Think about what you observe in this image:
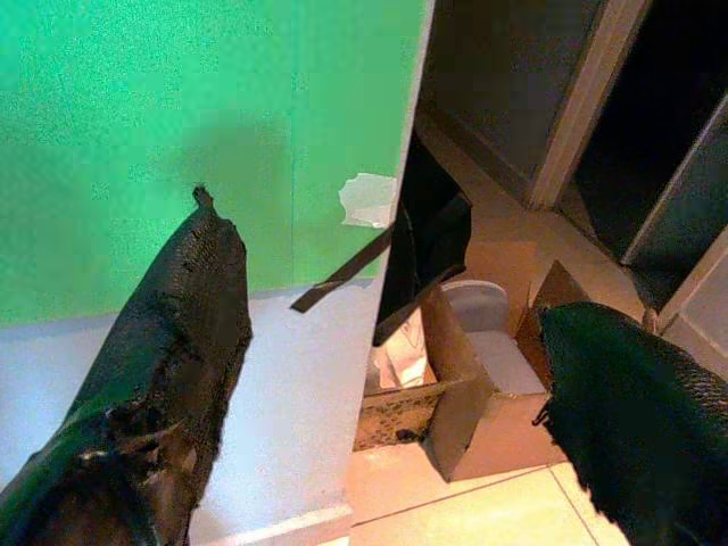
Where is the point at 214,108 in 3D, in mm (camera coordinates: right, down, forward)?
(-87, -93, 264)

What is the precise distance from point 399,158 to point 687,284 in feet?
3.384

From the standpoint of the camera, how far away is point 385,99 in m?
0.292

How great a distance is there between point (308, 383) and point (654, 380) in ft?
1.393

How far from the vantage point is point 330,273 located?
0.374m

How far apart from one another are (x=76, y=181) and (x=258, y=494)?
473 millimetres

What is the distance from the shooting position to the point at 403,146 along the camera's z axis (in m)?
0.319

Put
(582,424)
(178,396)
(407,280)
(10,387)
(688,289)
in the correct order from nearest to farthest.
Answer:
(178,396) → (582,424) → (10,387) → (407,280) → (688,289)

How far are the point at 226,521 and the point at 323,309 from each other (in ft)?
1.306

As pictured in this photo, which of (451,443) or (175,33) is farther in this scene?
(451,443)

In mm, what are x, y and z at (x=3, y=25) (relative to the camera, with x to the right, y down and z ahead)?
(-168, -113, 213)

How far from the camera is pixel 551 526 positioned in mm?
816

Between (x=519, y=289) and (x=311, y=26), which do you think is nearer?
(x=311, y=26)

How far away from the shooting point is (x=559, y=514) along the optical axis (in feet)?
2.720

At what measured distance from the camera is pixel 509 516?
2.689 feet

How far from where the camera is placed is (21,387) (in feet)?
1.176

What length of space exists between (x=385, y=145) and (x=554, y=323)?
0.791 feet

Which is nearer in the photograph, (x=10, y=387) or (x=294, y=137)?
(x=294, y=137)

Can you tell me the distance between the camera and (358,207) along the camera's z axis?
1.117 ft

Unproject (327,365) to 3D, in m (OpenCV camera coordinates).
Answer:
(-0.038, 0.097, 0.459)

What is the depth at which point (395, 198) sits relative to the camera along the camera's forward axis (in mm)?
346

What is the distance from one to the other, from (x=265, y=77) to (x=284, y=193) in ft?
0.257

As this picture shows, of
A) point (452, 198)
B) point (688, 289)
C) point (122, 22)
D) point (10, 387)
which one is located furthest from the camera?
point (688, 289)
